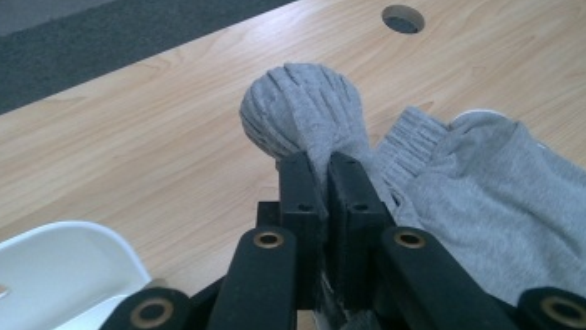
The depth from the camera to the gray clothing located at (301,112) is 0.135m.
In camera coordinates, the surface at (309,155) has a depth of 0.122m.
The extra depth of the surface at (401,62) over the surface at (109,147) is 0.082m.
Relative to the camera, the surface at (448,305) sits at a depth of 0.056m.
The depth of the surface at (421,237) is 0.074m.
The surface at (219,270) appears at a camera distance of 0.251m.
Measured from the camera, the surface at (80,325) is 0.225m away.
